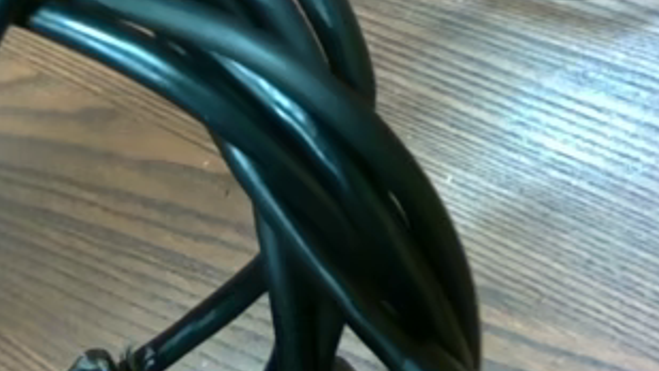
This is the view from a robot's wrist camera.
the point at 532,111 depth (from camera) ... 0.265 meters
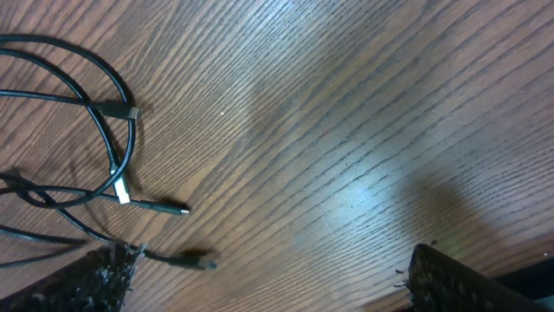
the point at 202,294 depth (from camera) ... 0.280 meters
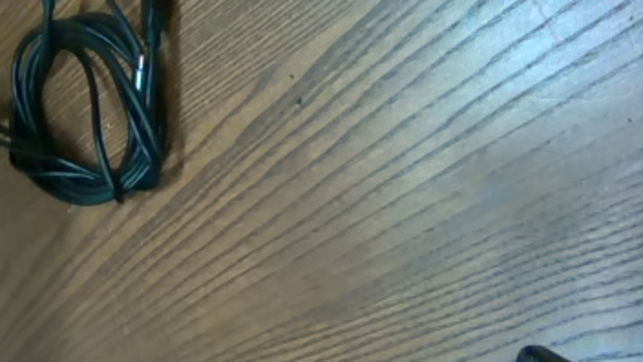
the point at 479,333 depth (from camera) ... 0.263 meters
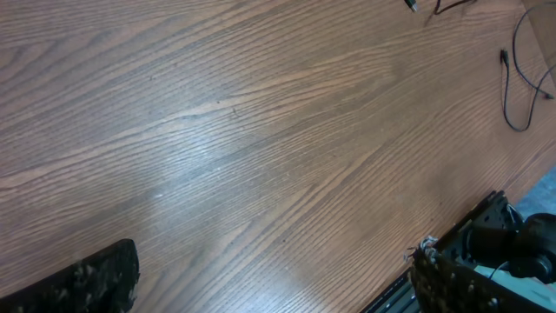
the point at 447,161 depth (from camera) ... 0.539 meters
